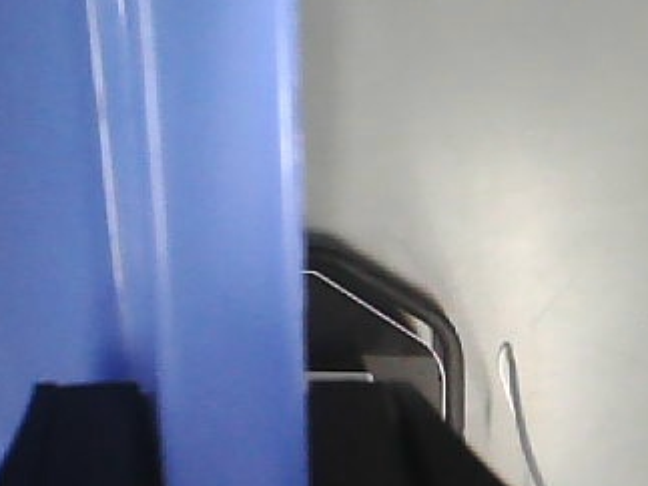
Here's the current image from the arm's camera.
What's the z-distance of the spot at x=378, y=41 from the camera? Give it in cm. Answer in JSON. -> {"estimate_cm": 101.1}
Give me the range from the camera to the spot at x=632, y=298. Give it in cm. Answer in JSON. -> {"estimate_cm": 99.0}
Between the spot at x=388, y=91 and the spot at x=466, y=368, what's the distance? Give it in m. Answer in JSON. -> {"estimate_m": 0.346}
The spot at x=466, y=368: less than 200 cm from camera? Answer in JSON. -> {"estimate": true}
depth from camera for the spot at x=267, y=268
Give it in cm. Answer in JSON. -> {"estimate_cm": 9.4}
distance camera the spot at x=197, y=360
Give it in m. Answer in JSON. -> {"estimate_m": 0.096}
